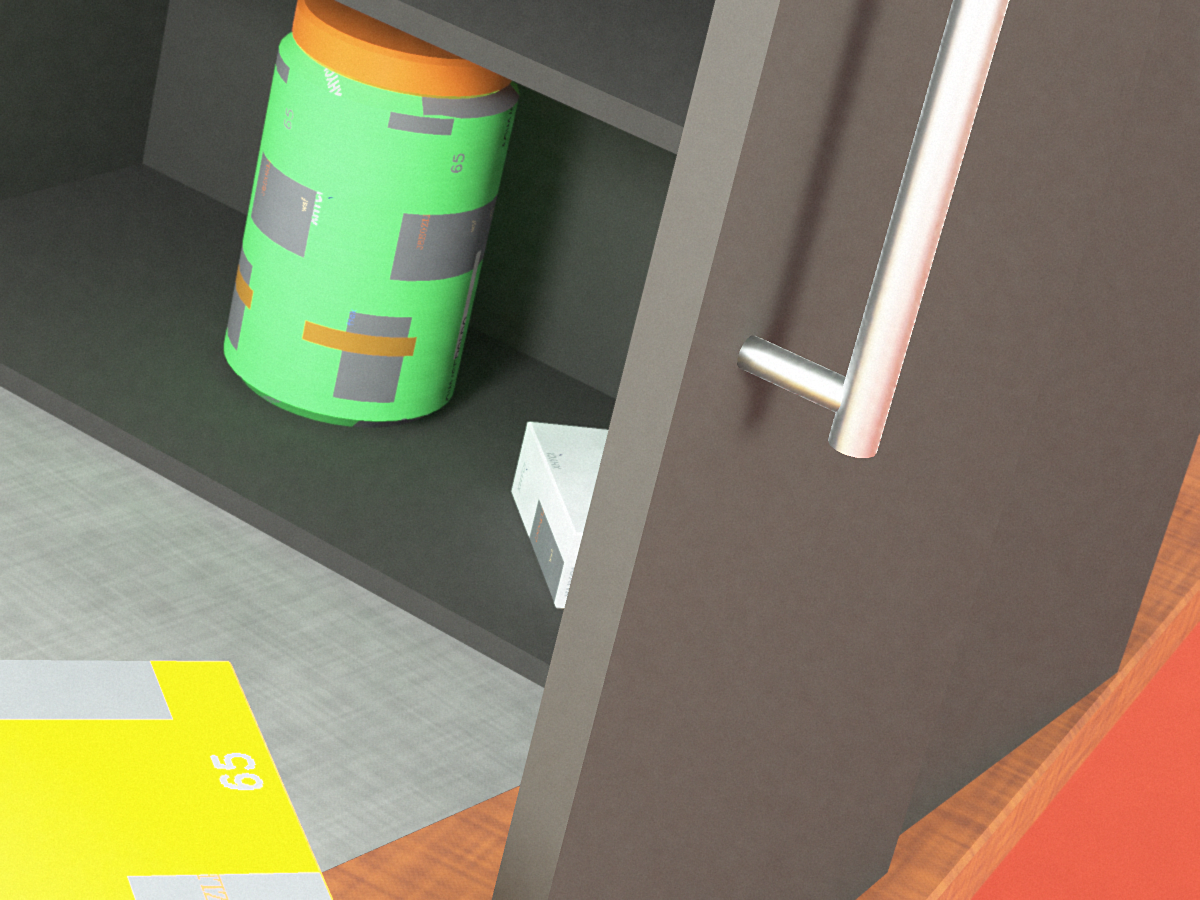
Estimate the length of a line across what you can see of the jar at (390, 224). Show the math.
True size ≈ 8.6 cm
Edge pixels: (252, 194), (485, 246)
Size in the image = √((485 − 252)² + (246 − 194)²) = 239 px
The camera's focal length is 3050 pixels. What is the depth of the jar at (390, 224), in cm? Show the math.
Depth = focal length × true size / size in the image = 3050 × 8.6 / 239 = 109.7 cm
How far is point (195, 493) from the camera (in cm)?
106.2
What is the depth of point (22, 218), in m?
1.217
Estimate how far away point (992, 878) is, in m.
2.472
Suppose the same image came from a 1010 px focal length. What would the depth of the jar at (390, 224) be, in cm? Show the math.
Depth = focal length × true size / size in the image = 1010 × 8.6 / 239 = 36.3 cm
